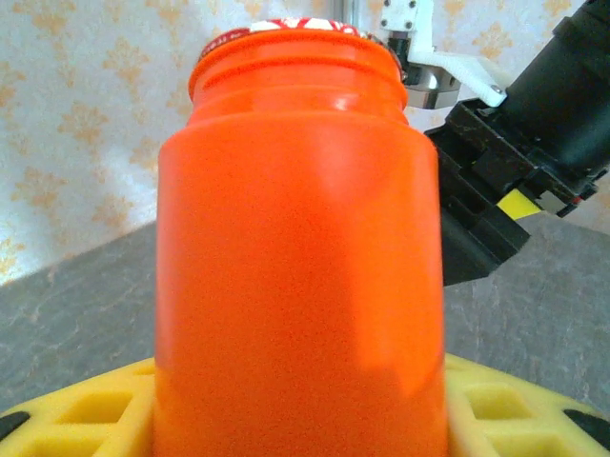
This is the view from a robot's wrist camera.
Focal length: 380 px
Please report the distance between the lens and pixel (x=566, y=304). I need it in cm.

Roughly 40.0 cm

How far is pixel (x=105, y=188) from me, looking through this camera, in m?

Roughly 0.506 m

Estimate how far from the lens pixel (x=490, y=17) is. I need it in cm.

Roughly 55.3 cm

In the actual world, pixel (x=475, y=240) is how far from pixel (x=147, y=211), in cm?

Roughly 50.7 cm

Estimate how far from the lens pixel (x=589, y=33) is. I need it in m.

Roughly 0.143 m

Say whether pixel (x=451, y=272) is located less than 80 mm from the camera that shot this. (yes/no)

No

